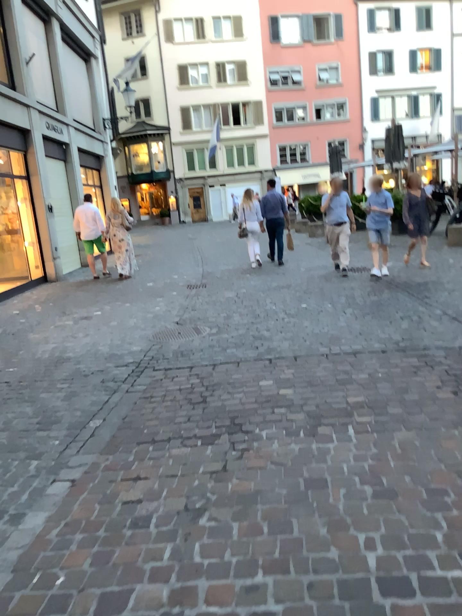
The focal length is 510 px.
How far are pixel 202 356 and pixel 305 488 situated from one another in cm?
237

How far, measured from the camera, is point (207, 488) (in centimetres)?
241

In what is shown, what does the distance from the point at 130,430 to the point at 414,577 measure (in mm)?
1940

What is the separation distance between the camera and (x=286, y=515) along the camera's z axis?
6.97ft

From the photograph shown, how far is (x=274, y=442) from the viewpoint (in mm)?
2773

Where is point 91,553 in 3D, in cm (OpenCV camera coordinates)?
(-56, 102, 206)

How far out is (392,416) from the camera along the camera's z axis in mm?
2934

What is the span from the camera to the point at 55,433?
3.29 m

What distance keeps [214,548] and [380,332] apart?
10.2 ft

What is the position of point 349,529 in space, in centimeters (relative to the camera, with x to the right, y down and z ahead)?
(46, 89, 199)

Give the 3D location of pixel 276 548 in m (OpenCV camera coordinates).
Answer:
(0.18, 0.93, 1.93)

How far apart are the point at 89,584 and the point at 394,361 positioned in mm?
2732

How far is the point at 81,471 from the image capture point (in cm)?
276

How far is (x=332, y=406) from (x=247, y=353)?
4.63 ft

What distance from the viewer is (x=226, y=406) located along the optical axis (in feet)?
11.1

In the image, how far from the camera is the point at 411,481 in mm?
2281

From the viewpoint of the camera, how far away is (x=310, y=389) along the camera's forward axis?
3484mm

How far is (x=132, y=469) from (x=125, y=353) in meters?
2.30
